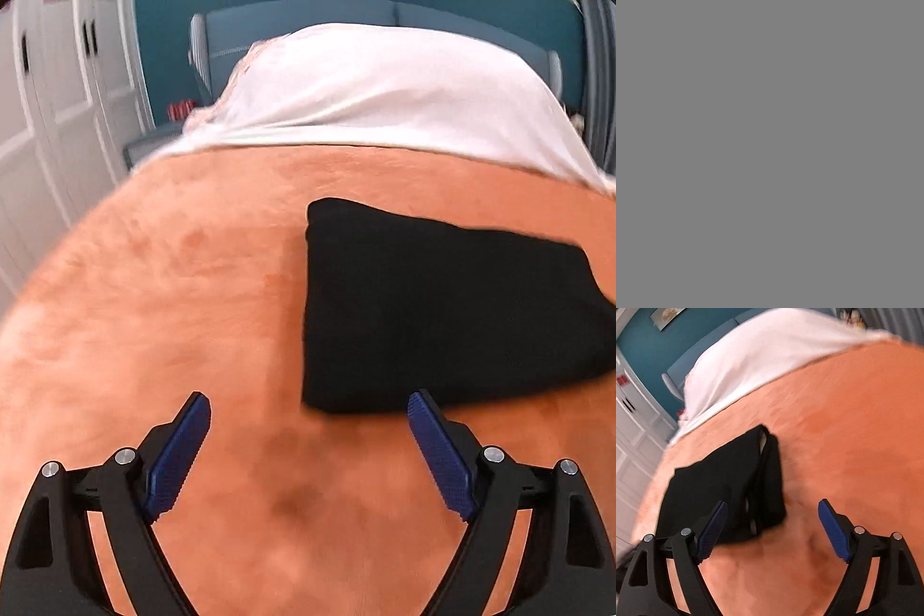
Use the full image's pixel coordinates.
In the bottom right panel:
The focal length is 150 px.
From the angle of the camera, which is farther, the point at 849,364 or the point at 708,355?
the point at 708,355

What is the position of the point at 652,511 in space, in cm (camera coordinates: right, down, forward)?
(-42.7, 17.8, 37.6)

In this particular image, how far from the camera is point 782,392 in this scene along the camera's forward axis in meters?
0.454

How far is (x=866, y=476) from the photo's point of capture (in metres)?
0.151

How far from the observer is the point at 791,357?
0.530m

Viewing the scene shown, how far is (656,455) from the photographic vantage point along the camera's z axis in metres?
1.249

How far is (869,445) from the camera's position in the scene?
0.175 m

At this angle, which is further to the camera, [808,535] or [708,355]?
[708,355]

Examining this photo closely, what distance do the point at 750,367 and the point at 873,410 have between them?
0.584m

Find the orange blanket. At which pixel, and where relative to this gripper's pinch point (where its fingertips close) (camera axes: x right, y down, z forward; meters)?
[867,450], offset (0.134, -0.052, 0.043)

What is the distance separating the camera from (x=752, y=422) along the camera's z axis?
399 mm

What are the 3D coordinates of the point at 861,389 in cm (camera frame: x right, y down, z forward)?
(22.4, -17.8, 27.3)

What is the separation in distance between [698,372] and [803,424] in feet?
2.895

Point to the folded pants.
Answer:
(725,488)

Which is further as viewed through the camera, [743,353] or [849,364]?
[743,353]

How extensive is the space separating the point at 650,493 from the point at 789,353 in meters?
0.906

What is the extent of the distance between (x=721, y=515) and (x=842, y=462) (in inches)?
6.47

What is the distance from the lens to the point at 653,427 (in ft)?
4.252

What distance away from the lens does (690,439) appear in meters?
0.631
